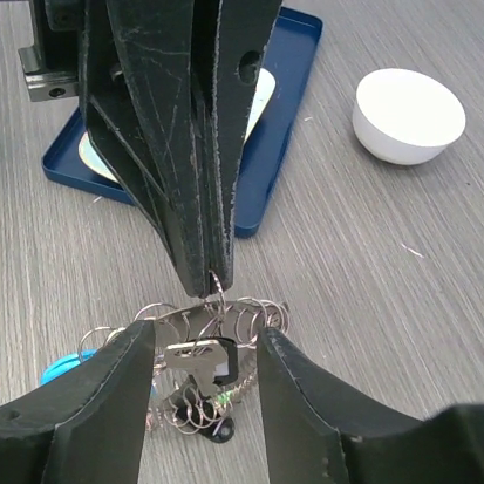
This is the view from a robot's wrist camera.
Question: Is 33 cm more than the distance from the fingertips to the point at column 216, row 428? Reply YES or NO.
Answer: YES.

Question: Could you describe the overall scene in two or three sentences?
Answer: The scene shows a grey surface with a streaked, wood-like grain, viewed from close to a black robotic or hand-held gripper. A tangle of metal rings with a key and dark attachments is near the gripper's tips. A white bowl stands to the right, and a dark blue tray lies behind the gripper.

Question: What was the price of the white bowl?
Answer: The photo cannot show that.

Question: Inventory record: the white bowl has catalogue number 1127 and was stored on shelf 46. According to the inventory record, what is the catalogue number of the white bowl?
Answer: 1127

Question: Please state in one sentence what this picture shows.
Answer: A black gripper holds a bunch of metal rings with a key above a grey, wood-grained surface, with a white bowl and a blue tray nearby.

